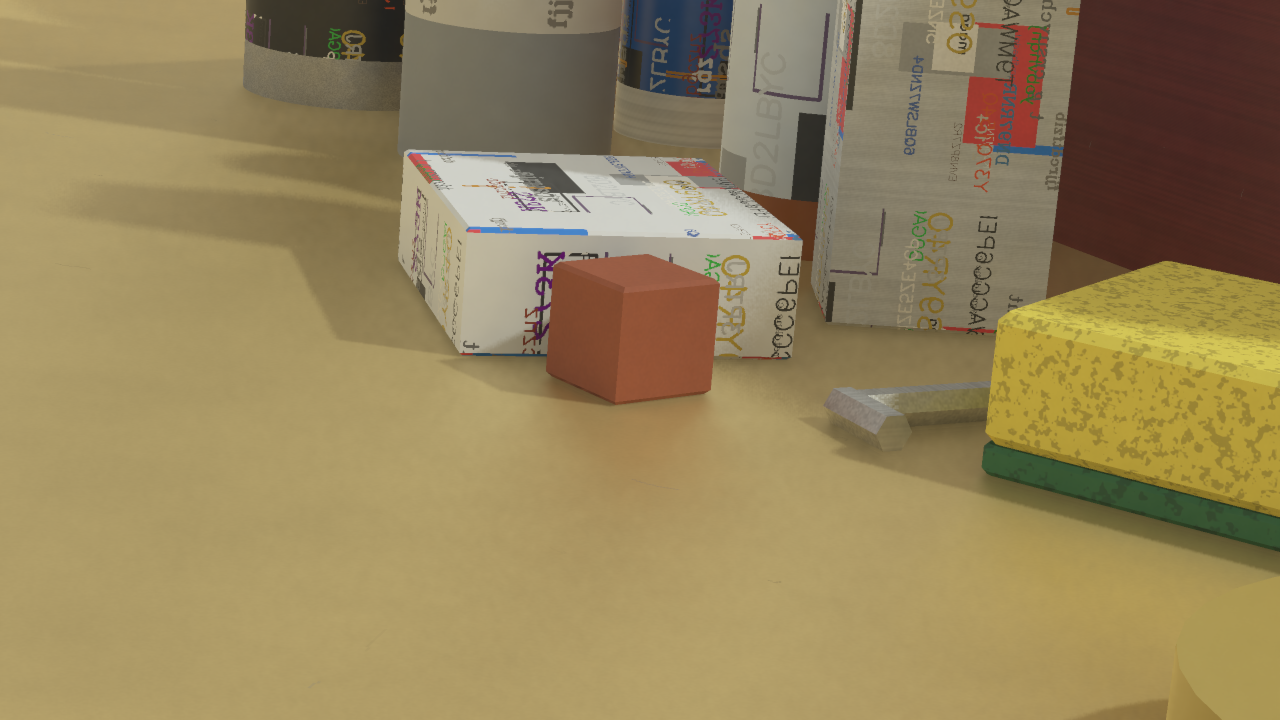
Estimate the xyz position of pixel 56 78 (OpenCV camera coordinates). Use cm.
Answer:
(-17.8, -8.6, 87.8)

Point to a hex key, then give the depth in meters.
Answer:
[905,410], 0.572 meters

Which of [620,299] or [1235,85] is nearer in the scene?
[620,299]

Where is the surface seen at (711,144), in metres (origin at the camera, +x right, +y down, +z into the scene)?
(0.021, -0.064, 0.849)

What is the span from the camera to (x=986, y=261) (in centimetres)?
64.9

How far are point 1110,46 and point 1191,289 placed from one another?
0.177 metres

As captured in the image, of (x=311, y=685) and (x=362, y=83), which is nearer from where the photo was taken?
(x=311, y=685)

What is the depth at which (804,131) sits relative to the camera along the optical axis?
2.316 ft

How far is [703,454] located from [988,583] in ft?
0.258

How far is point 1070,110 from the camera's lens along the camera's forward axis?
2.463 feet

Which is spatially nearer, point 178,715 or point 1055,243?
point 178,715

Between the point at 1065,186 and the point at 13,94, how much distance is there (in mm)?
312

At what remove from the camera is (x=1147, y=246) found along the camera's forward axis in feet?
2.384

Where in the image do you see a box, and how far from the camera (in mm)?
[584, 209], 621 mm

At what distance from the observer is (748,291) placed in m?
0.612

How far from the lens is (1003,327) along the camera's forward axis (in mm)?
539

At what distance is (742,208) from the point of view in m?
0.635

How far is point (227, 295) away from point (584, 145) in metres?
0.179

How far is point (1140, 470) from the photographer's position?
527 millimetres
